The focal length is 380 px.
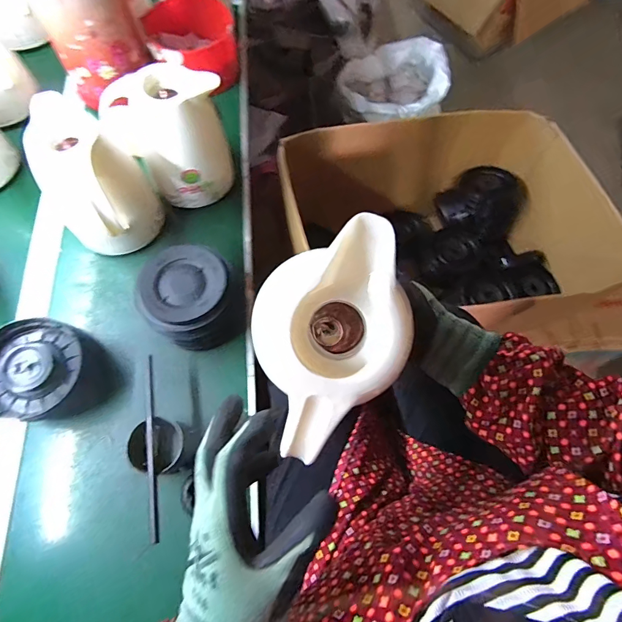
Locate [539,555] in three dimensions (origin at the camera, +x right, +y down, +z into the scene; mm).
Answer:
(146, 156, 245)

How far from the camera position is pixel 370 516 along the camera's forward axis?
425mm

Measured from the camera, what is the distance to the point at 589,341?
1021 millimetres

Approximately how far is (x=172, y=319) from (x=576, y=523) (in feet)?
1.573

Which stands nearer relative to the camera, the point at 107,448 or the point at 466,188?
the point at 107,448

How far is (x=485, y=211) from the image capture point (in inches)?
40.25

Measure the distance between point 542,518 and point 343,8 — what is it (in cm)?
138.0

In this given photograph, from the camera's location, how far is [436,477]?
1.526 feet

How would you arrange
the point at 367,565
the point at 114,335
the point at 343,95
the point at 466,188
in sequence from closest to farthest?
1. the point at 367,565
2. the point at 114,335
3. the point at 466,188
4. the point at 343,95

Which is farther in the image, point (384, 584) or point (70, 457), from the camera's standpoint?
point (70, 457)

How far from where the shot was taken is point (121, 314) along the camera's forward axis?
0.613 metres

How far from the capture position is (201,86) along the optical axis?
0.561 metres

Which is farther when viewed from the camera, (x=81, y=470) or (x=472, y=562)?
(x=81, y=470)

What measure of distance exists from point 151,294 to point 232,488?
35.4 cm

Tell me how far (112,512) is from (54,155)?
1.569 ft

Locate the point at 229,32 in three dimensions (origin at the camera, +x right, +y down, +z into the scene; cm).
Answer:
(-16.1, -54.9, 75.5)

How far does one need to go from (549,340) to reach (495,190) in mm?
418

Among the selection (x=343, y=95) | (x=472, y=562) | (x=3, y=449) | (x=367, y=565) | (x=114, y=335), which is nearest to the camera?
(x=472, y=562)

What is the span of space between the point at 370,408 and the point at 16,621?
0.486m

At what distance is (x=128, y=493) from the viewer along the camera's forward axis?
50.4 cm

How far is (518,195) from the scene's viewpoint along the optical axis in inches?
40.87

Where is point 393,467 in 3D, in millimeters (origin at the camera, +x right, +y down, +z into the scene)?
(106, 201, 493)

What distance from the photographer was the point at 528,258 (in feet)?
3.280
